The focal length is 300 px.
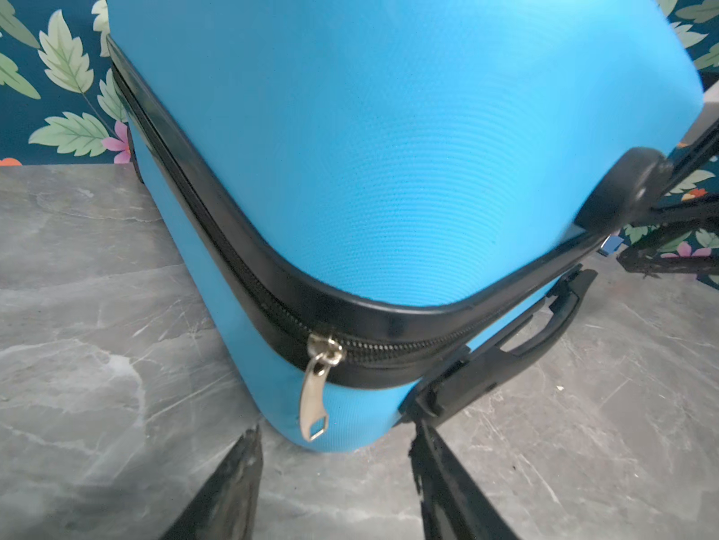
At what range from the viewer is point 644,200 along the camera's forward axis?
0.391 ft

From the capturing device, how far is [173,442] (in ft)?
0.504

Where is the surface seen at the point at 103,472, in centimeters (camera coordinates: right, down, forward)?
(-12.3, 9.1, 13.7)

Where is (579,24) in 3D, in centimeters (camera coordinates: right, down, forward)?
(4.7, -4.9, 6.8)

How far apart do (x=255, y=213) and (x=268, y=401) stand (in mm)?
93

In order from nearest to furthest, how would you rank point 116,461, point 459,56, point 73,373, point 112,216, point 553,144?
point 459,56 → point 553,144 → point 116,461 → point 73,373 → point 112,216

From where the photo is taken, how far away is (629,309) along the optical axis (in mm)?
392

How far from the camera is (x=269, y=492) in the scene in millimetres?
149

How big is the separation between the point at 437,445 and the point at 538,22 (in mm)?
92

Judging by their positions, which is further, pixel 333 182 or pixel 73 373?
pixel 73 373

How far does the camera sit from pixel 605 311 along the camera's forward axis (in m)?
0.372

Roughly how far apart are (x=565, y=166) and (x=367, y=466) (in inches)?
6.43

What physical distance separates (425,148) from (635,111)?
0.277 feet

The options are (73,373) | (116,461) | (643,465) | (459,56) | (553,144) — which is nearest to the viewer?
(459,56)

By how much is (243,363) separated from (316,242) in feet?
0.357

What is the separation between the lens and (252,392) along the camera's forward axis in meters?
0.168

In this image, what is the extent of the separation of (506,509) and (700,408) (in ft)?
0.781

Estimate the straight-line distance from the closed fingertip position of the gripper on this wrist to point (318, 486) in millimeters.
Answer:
85

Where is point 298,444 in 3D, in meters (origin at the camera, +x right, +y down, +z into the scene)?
(-0.032, 0.084, 0.153)

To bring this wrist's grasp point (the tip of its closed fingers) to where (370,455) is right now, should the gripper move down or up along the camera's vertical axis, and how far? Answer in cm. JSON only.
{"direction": "down", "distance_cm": 5.0}

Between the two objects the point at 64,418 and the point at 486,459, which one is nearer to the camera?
the point at 64,418

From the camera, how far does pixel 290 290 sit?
3.93 inches

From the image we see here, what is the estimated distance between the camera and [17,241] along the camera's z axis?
0.235 m

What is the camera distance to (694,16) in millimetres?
512

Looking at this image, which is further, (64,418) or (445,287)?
(64,418)

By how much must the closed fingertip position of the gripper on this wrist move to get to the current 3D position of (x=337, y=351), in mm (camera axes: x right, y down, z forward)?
(-1, -27, 5)

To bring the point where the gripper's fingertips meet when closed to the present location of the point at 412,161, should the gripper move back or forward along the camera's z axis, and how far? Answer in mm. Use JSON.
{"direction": "back", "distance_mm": 22}
